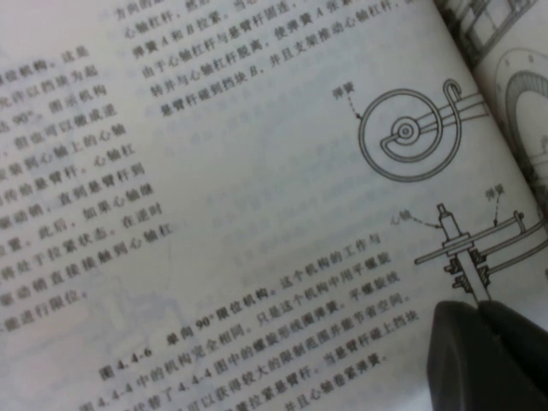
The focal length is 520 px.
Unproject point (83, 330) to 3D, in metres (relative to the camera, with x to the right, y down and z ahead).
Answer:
(-0.043, 0.027, 0.119)

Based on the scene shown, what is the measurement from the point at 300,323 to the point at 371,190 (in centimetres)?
3.7

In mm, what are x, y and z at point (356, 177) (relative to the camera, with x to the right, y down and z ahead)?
(21, -9, 128)

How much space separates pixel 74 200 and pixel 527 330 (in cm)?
10.1

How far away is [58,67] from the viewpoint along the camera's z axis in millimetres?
127

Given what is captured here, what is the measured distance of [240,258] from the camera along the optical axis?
0.124 m

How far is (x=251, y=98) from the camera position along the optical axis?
12.8 centimetres

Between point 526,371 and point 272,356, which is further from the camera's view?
point 272,356

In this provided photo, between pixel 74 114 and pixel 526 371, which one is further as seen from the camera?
pixel 74 114

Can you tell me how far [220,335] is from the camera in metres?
0.122

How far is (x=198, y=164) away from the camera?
4.95 inches

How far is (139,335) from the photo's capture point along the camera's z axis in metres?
0.120

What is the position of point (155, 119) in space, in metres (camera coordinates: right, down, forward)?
(-0.028, -0.023, 0.126)

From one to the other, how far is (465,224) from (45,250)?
0.101 meters

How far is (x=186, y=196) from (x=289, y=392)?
0.172 ft

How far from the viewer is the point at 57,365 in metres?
0.118

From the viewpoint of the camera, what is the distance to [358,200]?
0.128m

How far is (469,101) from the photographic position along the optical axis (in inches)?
5.30

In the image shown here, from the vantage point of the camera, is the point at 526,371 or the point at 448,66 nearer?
the point at 526,371

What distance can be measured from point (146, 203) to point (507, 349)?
83 mm
